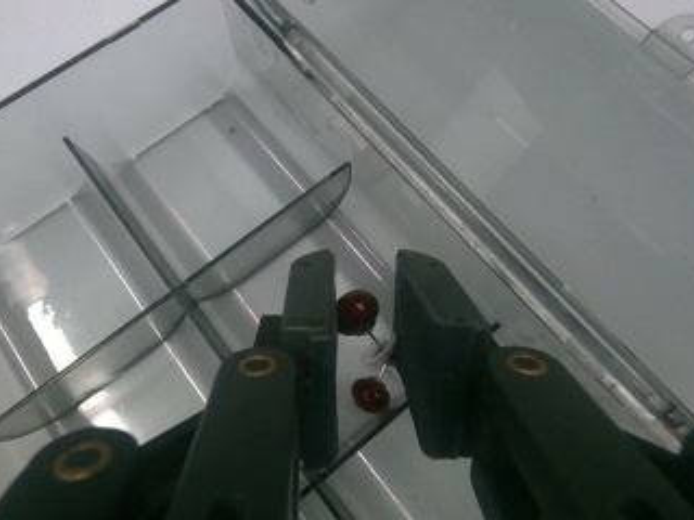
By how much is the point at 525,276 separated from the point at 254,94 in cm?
10.9

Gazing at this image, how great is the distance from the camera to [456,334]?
7.5cm

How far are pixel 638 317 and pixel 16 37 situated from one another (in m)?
0.244

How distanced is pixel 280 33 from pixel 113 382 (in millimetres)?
110

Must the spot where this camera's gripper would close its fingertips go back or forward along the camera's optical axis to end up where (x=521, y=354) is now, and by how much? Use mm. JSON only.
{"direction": "back", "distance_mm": 38}

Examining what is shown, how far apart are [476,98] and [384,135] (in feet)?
0.240

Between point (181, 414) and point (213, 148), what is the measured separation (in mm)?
88

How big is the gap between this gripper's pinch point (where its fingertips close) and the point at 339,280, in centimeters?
3.5

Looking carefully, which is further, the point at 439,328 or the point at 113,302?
the point at 113,302

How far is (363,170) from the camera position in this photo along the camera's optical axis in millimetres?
134

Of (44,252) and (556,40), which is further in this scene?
(556,40)

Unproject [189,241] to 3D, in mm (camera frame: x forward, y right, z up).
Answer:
(148, -50, 6)

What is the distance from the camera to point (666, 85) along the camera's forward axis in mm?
175

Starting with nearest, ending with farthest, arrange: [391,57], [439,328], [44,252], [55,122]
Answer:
[439,328] → [55,122] → [44,252] → [391,57]

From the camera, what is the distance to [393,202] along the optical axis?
145 mm

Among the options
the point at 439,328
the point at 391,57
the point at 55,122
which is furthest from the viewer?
the point at 391,57

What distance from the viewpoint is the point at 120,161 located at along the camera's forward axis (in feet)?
0.504

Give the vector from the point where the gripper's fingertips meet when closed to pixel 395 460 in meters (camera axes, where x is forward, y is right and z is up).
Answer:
(0.019, 0.012, -0.049)

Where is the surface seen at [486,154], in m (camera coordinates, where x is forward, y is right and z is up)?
(0.165, 0.048, 0.036)

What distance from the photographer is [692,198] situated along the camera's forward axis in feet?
0.534

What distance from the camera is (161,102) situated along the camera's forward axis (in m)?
0.146

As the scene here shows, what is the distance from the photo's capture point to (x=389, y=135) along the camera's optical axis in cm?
11.5

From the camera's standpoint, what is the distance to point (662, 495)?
1.93 inches

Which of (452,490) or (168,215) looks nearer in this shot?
(452,490)

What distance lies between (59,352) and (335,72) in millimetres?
115

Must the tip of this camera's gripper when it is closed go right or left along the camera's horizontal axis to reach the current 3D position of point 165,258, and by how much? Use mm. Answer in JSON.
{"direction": "left", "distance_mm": 58}

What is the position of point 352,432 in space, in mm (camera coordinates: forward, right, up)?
(128, 1, -47)
